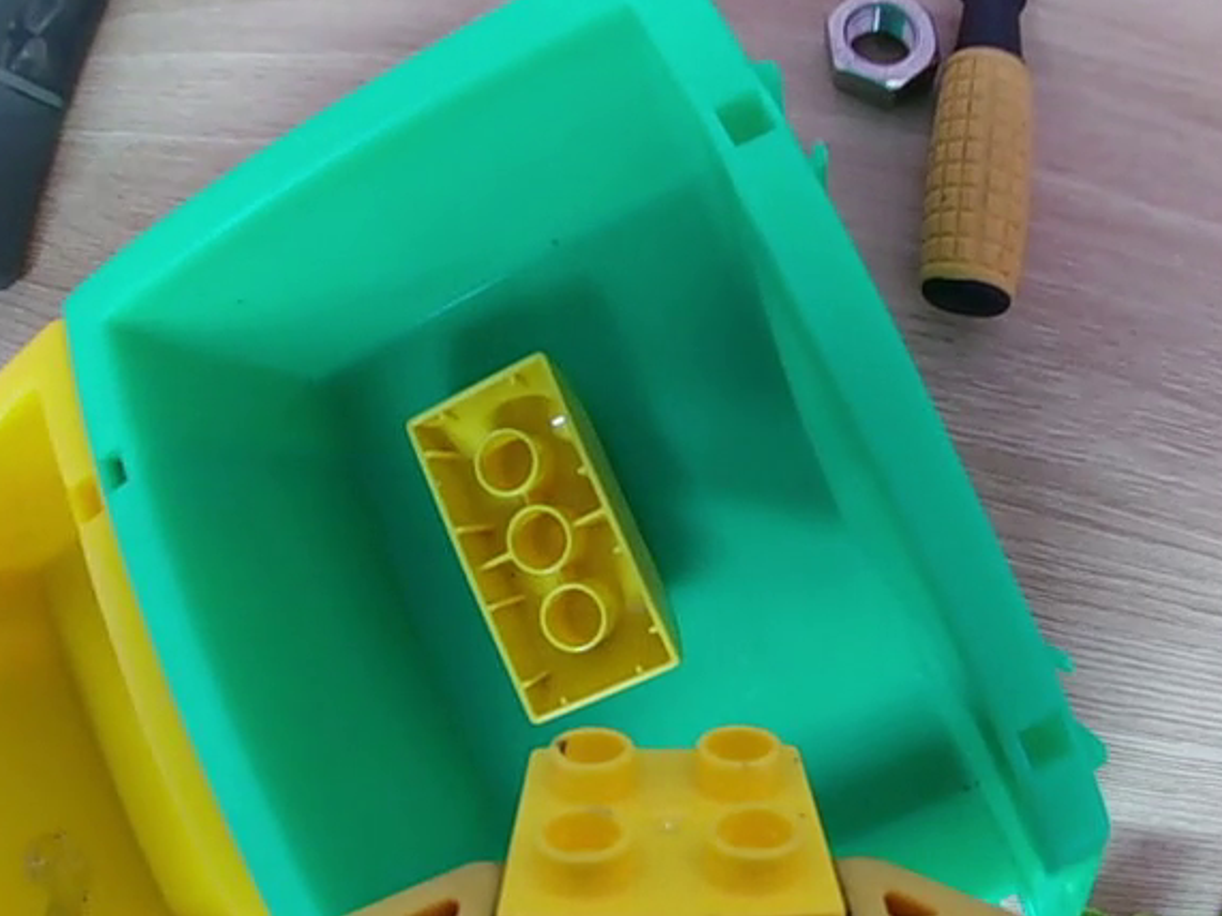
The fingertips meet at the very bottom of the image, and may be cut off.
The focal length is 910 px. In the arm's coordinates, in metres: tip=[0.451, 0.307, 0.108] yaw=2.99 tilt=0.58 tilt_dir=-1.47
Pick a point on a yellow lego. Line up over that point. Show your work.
Yellow lego: pixel (557, 566)
Where the gripper would land: (677, 907)
Gap right in the picture ≈ -0.032 m
Gap up in the picture ≈ 0.036 m
Picture right, in the arm's axes = (cos(yaw), sin(yaw)) = (cos(2.99), sin(2.99)) = (-0.989, 0.151)
Picture up, in the arm's axes = (-sin(yaw), cos(yaw)) = (-0.151, -0.989)
Move = gap right × picture right + gap up × picture up = -0.032 × (-0.989, 0.151) + 0.036 × (-0.151, -0.989) = (0.026, -0.040) m
Goal = tip + move = (0.451, 0.307) + (0.026, -0.040) = (0.477, 0.267) m
Distance to move = √(0.026² + (-0.040)²) = 0.048 m
Lined up to begin with (within 0.02 m)? 0.048 ≥ 0.02, so no
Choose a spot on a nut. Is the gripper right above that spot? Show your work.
Nut: pixel (884, 46)
Where the gripper would land: (677, 907)
Gap right in the picture ≈ 0.036 m
Gap up in the picture ≈ 0.149 m
Picture right, in the arm's axes = (cos(yaw), sin(yaw)) = (cos(2.99), sin(2.99)) = (-0.989, 0.151)
Picture up, in the arm's axes = (-sin(yaw), cos(yaw)) = (-0.151, -0.989)
Move = gap right × picture right + gap up × picture up = 0.036 × (-0.989, 0.151) + 0.149 × (-0.151, -0.989) = (-0.058, -0.142) m
Goal = tip + move = (0.451, 0.307) + (-0.058, -0.142) = (0.393, 0.165) m
Distance to move = √((-0.058)² + (-0.142)²) = 0.153 m
Lined up (within 0.02 m)? 0.153 ≥ 0.02, so no
